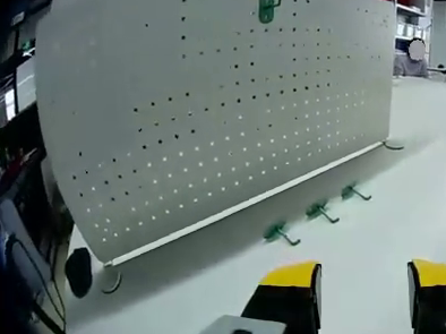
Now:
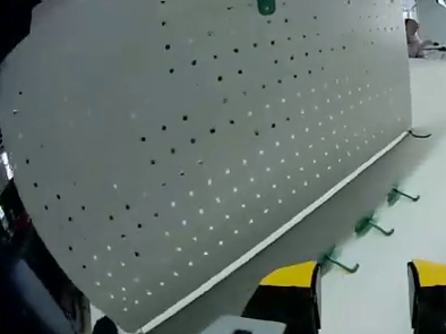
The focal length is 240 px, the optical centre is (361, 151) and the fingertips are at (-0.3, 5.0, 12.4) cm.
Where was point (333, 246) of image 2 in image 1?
[284, 222]
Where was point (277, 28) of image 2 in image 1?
[272, 35]
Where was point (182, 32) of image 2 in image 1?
[191, 27]
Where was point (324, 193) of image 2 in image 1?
[292, 179]
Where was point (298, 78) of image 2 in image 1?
[284, 79]
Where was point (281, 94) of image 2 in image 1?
[267, 89]
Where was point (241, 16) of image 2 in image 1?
[244, 21]
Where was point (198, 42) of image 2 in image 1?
[203, 37]
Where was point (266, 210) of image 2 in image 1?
[237, 182]
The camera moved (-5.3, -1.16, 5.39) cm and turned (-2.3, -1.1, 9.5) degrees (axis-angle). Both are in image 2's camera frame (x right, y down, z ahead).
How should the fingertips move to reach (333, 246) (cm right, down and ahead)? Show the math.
In image 1: (284, 222)
Lens distortion: too large to triangulate
Estimated depth ~ 29.4 cm
Right of the camera ~ -3.7 cm
Down from the camera ~ 12.5 cm
Offset = (right, down, depth) - fingertips = (-3.7, 12.5, 29.4) - (-0.3, 5.0, 12.4) = (-3.4, 7.5, 17.0) cm
If I closed now, would that point be between the fingertips? no
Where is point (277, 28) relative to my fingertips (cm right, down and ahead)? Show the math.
In image 1: (272, 35)
Lens distortion: too large to triangulate
Estimated depth ~ 25.7 cm
Right of the camera ~ -10.4 cm
Down from the camera ~ -15.2 cm
Offset = (right, down, depth) - fingertips = (-10.4, -15.2, 25.7) - (-0.3, 5.0, 12.4) = (-10.1, -20.2, 13.3) cm
If I closed now, would that point be between the fingertips? no
